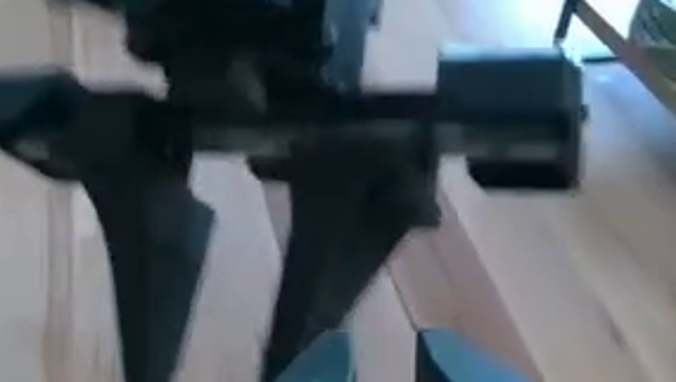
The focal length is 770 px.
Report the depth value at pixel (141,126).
approximately 0.217 m
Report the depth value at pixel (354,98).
approximately 0.208 m
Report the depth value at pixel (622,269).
approximately 0.350 m
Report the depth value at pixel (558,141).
approximately 0.190 m
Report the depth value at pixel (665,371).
approximately 0.307 m
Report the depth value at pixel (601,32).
approximately 0.443 m
